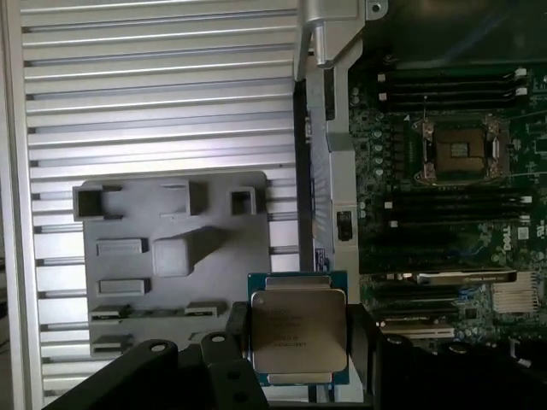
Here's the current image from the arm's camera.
> Give the 3D distance separating the cpu seen at (298, 328) and the grey fixture plate seen at (172, 257). (in m) Digits only.
0.143
> Is the motherboard seen at (444, 257) out past 0.2 m from the camera? True or false?
True.
> Please compute the straight-line distance between the bench seen at (155, 85) and the socket seen at (457, 153). (in m) Digits only.
0.354
